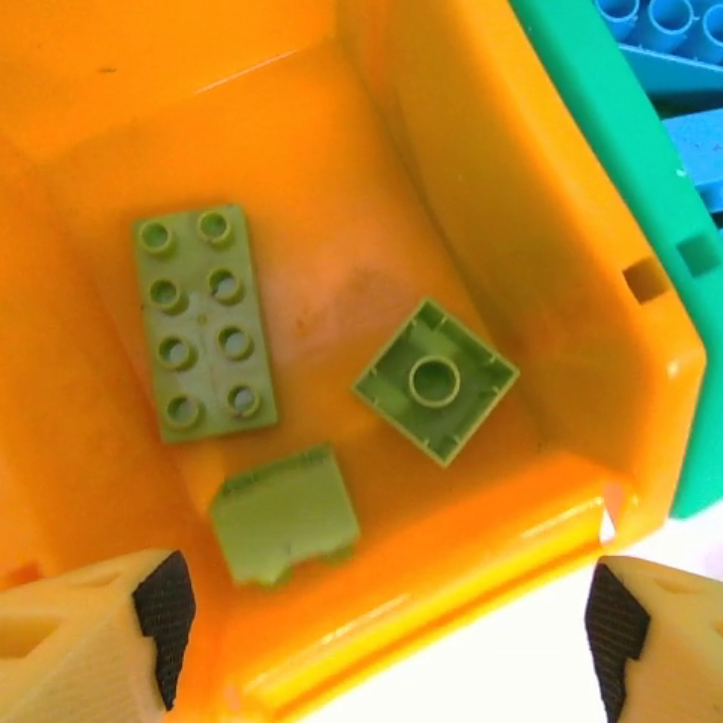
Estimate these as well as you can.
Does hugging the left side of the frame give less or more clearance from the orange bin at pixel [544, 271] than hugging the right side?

more

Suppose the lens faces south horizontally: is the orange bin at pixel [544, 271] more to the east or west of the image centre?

west

